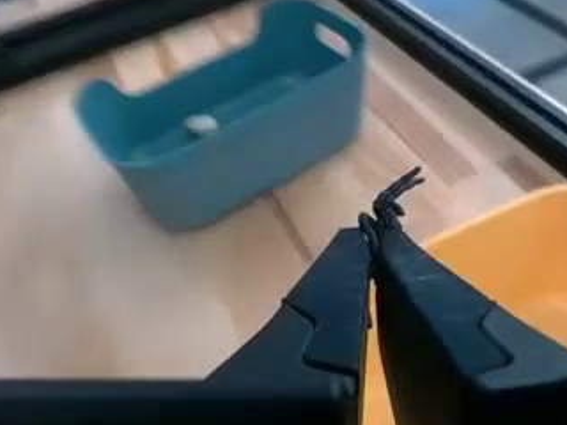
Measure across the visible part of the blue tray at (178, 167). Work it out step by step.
True size: about 13.4 cm
Opposite edges: (116, 167), (362, 59)
Apparent size = sqrt((362 - 116)^2 + (167 - 59)^2) = 269 px
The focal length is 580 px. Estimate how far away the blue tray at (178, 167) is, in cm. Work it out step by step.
Depth = focal length * true size / apparent size = 580 * 13.4 / 269 = 28.9 cm
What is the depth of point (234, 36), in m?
0.459
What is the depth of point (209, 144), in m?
0.270
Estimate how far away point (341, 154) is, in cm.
33.8
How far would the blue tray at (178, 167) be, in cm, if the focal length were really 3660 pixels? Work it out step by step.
Depth = focal length * true size / apparent size = 3660 * 13.4 / 269 = 182.3 cm
